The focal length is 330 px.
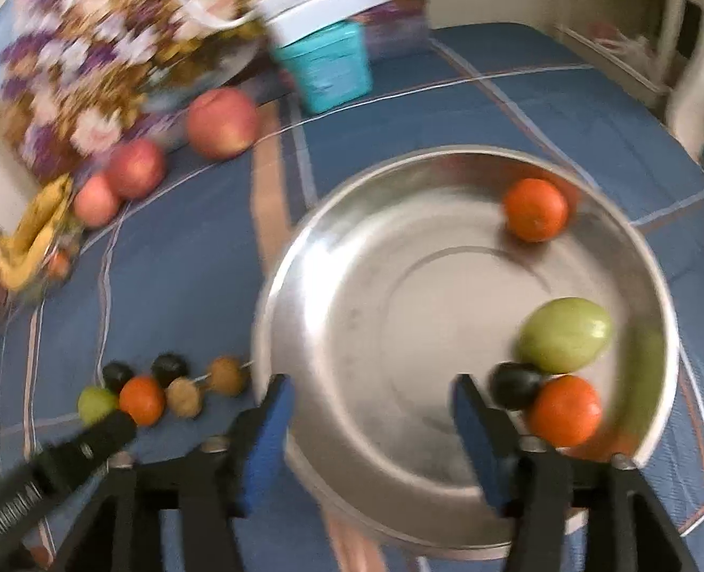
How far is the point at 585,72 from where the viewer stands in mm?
252

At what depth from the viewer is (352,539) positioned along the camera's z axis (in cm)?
13.5

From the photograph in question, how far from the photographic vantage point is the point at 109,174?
0.296 meters

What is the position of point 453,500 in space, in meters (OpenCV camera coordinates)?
(0.048, 0.105, 0.130)

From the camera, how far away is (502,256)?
0.185 m

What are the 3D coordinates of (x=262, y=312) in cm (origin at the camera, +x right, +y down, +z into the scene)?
(-4.8, 1.4, 17.3)

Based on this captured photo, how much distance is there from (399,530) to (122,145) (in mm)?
477

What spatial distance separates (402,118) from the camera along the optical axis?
10.11 inches

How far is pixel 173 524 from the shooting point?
0.156m

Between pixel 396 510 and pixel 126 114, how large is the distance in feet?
1.523

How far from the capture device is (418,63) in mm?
305

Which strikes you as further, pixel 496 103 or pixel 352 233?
pixel 496 103

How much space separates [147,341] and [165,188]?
0.589 feet

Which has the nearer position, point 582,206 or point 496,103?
point 582,206

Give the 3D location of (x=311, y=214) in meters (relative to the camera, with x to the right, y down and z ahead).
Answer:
(-0.025, -0.043, 0.193)

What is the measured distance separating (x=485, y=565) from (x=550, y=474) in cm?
11.6

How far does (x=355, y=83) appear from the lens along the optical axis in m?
0.279

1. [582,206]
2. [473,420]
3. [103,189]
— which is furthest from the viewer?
[103,189]

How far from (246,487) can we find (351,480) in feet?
0.287

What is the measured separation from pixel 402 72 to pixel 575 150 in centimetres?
20.1

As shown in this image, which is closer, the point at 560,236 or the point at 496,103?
the point at 560,236

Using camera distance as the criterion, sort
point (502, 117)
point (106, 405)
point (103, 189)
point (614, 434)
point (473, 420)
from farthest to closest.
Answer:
1. point (103, 189)
2. point (502, 117)
3. point (106, 405)
4. point (614, 434)
5. point (473, 420)

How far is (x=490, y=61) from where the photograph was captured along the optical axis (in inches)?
11.20
